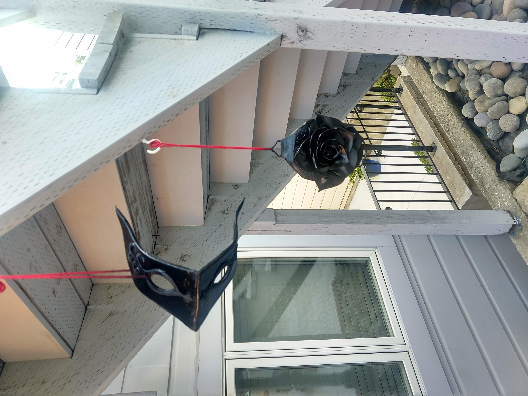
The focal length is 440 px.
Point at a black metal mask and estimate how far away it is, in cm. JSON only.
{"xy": [181, 278], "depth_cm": 56.8}
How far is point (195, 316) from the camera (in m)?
0.595
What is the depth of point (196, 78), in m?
0.640
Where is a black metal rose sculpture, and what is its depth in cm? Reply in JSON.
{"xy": [323, 150], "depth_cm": 79.5}
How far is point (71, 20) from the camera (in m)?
0.691
